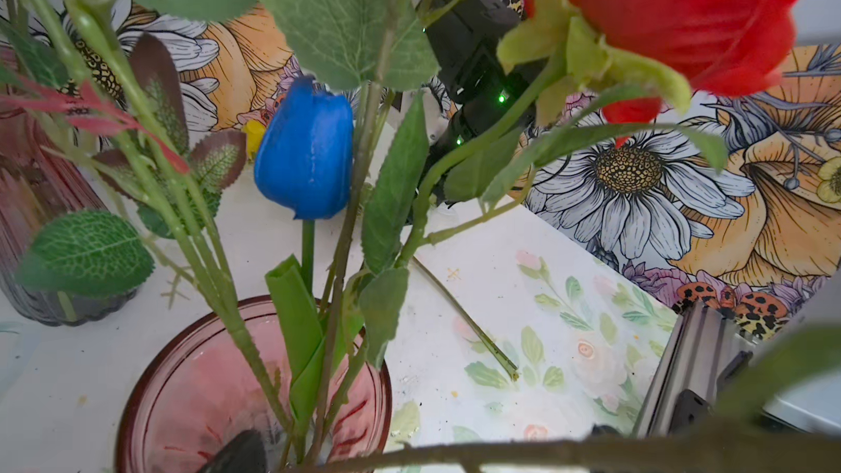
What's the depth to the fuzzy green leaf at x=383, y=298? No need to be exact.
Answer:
0.12m.
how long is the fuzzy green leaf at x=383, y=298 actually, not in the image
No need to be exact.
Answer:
0.03m.
